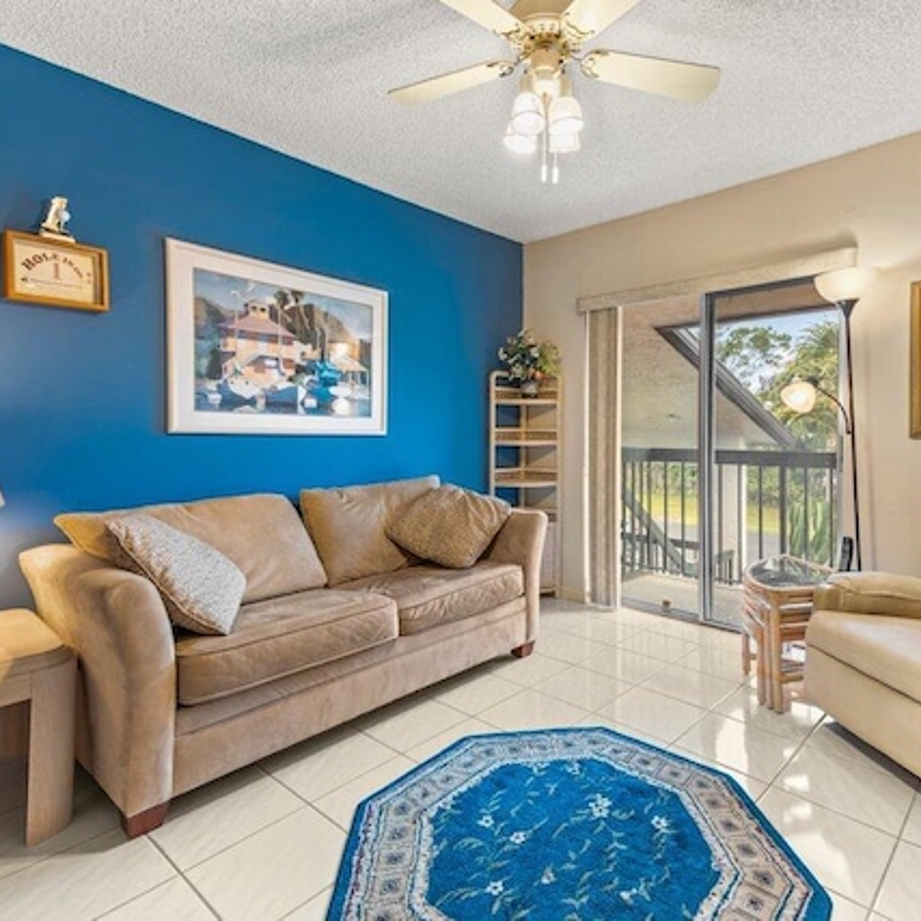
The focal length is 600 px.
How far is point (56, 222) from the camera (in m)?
2.238
